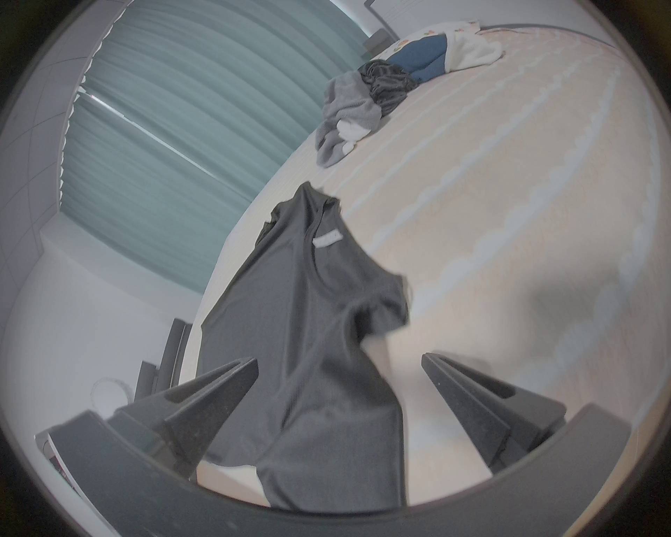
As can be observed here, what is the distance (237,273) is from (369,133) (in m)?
0.449

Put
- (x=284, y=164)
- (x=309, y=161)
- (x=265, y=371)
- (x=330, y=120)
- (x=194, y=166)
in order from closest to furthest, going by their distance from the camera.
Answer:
1. (x=265, y=371)
2. (x=330, y=120)
3. (x=309, y=161)
4. (x=284, y=164)
5. (x=194, y=166)

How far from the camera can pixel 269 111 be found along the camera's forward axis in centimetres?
107.3

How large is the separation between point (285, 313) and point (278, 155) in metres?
1.548

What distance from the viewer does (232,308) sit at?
1.243 ft

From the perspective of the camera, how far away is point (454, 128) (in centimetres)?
15.5

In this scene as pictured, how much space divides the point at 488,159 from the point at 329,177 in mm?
274

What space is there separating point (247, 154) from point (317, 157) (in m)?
1.307

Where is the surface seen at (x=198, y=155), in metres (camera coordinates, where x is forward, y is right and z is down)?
(1.153, -1.165, -0.960)

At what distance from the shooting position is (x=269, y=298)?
261mm

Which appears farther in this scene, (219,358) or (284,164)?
(284,164)

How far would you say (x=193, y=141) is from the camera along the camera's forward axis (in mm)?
1057

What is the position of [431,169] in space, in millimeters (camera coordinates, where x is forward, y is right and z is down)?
(158, 97, -101)

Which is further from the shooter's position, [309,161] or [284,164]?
[284,164]

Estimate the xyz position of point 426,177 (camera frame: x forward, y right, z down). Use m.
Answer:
(0.157, 0.090, -0.090)

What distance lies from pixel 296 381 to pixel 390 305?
0.112 meters

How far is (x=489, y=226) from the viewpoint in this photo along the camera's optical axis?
0.321 ft

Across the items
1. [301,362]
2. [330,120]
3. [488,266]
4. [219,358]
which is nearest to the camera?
[488,266]

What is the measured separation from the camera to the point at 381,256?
157mm

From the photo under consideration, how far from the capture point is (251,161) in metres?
1.311

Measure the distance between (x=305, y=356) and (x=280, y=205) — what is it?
400 mm

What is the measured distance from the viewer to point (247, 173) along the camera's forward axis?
1.375 m
